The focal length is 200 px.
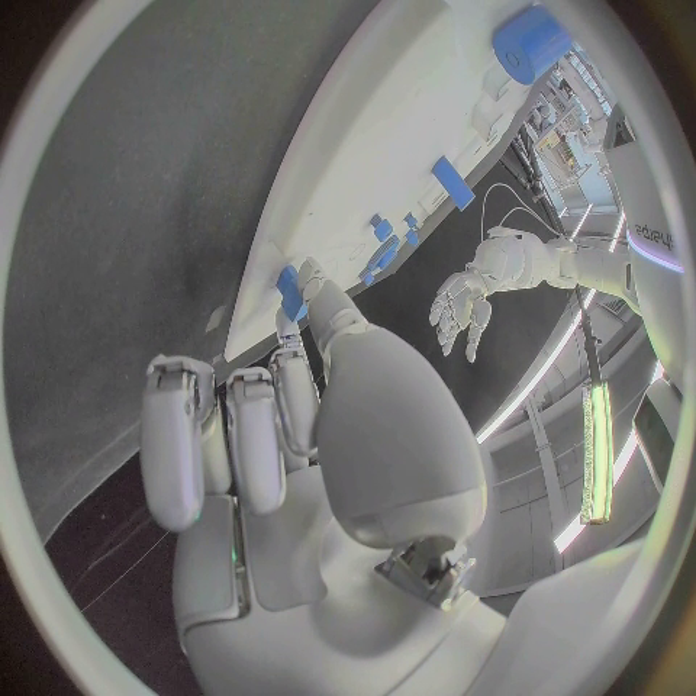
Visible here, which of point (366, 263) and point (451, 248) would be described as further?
point (451, 248)

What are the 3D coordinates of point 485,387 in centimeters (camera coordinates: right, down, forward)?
(94.6, 21.3, 107.0)

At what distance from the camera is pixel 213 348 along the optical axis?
139 mm

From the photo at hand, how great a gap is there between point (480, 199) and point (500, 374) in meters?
0.91

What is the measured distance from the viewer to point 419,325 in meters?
1.04

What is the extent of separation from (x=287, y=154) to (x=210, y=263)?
5.3 cm

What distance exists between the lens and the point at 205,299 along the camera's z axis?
92mm

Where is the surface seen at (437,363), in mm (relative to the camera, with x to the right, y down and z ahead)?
(571, 76, 1080)

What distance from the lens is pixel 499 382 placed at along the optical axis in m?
1.04

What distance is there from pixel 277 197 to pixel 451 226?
0.88 m

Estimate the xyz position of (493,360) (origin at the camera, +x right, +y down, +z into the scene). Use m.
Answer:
(0.970, 0.066, 1.019)

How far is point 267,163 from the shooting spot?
0.06 meters

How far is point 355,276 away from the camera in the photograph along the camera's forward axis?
29.9 centimetres

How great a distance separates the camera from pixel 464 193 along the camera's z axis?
11.8cm

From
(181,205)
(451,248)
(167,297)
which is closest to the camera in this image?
(181,205)

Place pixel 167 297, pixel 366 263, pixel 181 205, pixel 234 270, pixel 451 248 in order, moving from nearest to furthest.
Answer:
pixel 181 205
pixel 167 297
pixel 234 270
pixel 366 263
pixel 451 248

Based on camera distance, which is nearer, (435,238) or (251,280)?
(251,280)

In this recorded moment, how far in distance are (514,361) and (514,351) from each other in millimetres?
60

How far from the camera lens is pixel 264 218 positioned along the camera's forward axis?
0.265 ft

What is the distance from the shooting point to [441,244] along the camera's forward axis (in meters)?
0.73

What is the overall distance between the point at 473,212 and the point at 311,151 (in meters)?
0.91

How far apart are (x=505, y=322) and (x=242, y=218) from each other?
1367 mm

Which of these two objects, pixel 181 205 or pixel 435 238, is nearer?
pixel 181 205
